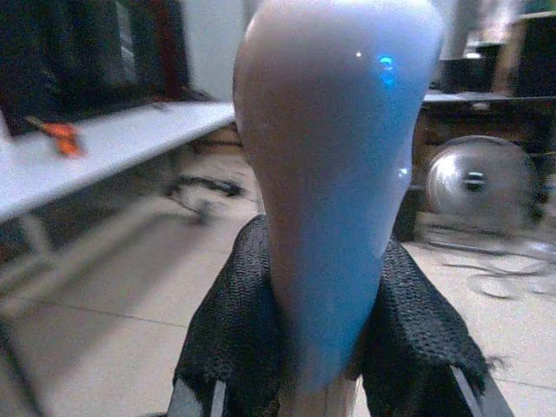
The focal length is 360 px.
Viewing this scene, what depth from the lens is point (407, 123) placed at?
0.213 ft

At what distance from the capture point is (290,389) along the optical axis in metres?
0.07

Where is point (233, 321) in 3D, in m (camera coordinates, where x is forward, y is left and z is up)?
(0.063, 0.008, -0.020)

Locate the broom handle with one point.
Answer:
(334, 174)

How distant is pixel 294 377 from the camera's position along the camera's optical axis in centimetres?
6.7

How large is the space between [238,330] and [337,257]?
2.1 centimetres

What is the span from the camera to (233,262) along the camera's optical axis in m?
0.07

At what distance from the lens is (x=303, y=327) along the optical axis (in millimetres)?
61

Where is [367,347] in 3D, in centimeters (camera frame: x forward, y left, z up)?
(7.1, -1.7, -2.8)

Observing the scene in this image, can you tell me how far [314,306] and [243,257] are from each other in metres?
0.02

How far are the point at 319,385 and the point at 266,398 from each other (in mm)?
17

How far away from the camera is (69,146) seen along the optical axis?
3.268 ft

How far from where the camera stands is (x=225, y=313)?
0.07 metres

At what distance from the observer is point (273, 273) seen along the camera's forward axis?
0.07 m
